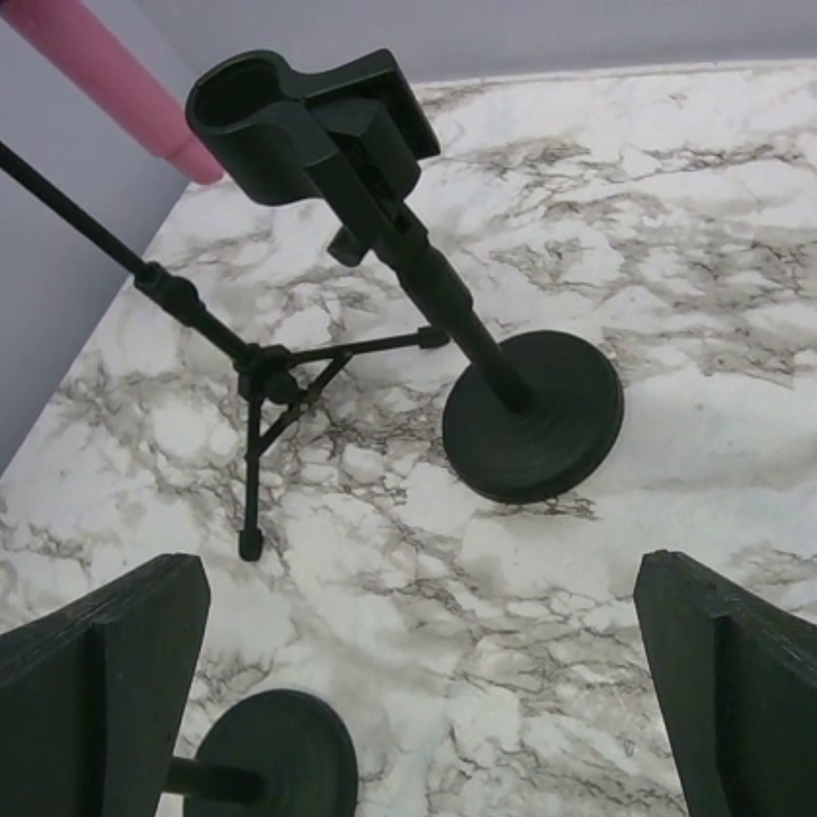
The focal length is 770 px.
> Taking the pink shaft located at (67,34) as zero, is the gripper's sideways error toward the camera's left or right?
Right
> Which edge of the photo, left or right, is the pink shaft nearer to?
Left
